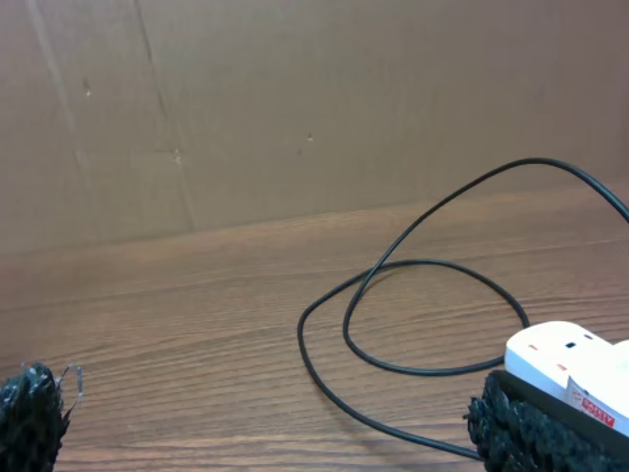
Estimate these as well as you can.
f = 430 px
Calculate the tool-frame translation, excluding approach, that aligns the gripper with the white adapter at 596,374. The in-plane displacement from the gripper axis to the white adapter at 596,374 amounts to 18.6 cm to the right and 10.5 cm down.
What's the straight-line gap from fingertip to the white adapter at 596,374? The fingertips are 24.4 cm from the white adapter at 596,374.
